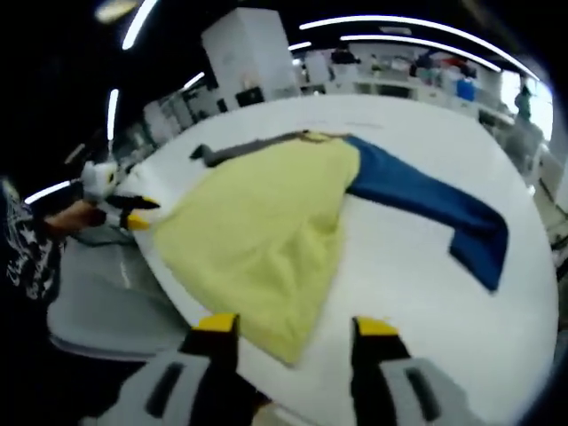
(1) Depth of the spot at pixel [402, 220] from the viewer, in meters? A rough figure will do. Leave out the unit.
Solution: 0.20
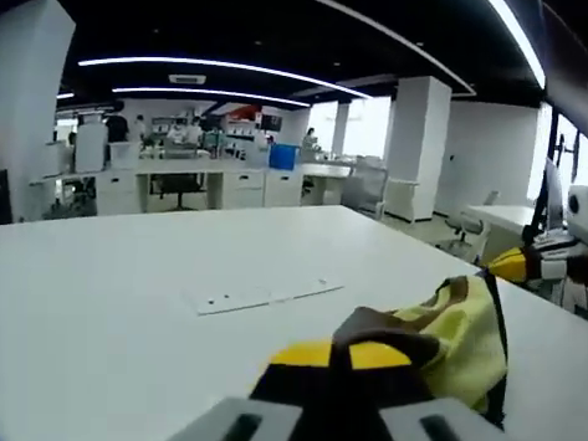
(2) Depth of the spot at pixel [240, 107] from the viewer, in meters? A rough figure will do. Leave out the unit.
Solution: 6.05
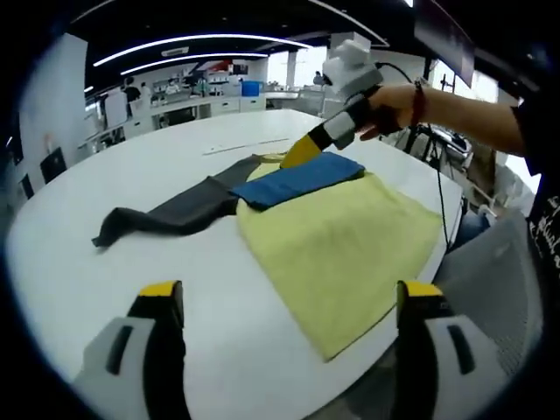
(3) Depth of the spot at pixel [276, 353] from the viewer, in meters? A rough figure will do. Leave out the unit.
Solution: 0.13
